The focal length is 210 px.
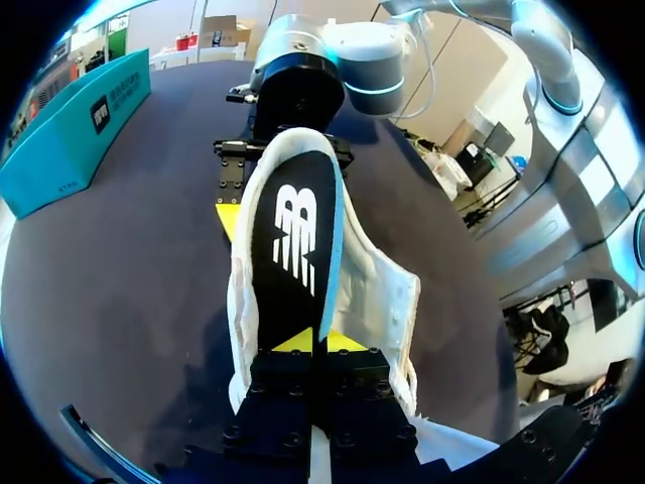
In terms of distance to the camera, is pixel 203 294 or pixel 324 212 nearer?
pixel 324 212

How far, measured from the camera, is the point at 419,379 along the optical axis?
7.08 inches

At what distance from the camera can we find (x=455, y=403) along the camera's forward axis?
6.71 inches

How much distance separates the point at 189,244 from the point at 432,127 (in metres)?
2.93

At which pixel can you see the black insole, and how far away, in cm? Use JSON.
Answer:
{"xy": [298, 253], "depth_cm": 10.8}

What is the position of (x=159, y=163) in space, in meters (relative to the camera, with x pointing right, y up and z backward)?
(-0.222, 0.114, -0.215)

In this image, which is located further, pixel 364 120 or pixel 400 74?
pixel 364 120

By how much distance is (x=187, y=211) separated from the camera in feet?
0.65

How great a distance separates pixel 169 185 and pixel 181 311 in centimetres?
15.6

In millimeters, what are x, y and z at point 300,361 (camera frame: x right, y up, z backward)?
(-8, -48, -80)

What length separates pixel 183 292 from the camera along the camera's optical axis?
0.525 feet

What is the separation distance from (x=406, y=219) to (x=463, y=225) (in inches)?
6.22

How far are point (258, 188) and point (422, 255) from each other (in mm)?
236

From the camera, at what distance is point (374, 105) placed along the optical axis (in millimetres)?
280

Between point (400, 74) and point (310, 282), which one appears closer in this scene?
point (310, 282)

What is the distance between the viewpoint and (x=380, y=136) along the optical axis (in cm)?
40.9

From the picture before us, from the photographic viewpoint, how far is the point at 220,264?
0.18 m

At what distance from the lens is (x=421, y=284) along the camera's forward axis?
0.24 meters

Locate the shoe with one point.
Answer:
(378,292)
